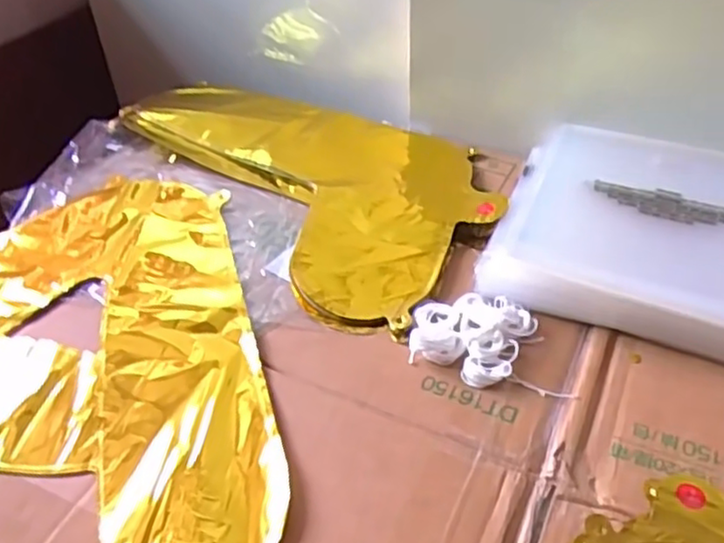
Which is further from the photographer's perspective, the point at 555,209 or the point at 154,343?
the point at 555,209

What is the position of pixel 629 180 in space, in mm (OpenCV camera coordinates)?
(228, -78, 596)

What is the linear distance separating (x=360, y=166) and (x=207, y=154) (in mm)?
152

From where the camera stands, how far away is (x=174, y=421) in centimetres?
43.6

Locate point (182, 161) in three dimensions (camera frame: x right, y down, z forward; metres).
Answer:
(-0.176, -0.108, 0.684)

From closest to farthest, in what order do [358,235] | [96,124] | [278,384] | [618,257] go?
1. [278,384]
2. [618,257]
3. [358,235]
4. [96,124]

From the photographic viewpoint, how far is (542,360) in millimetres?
477

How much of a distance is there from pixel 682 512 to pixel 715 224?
0.843ft

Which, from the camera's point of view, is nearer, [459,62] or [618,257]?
[618,257]

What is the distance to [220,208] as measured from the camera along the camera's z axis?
617mm

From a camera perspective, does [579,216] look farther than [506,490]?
Yes

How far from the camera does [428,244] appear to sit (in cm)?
56.1

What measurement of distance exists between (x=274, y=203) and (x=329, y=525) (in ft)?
1.03

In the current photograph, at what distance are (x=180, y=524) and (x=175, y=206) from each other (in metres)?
0.31

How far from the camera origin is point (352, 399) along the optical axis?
45.9 centimetres

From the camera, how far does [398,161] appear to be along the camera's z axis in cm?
69.7

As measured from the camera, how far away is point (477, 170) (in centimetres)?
65.5

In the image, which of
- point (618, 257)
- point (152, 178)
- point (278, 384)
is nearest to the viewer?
point (278, 384)

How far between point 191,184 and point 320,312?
21.3 cm

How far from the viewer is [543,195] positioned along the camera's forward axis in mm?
578

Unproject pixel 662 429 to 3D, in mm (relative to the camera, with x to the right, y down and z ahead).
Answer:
(186, 98, 432)

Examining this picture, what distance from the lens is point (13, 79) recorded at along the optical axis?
1.06 meters

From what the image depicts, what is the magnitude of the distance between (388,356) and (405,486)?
102 millimetres
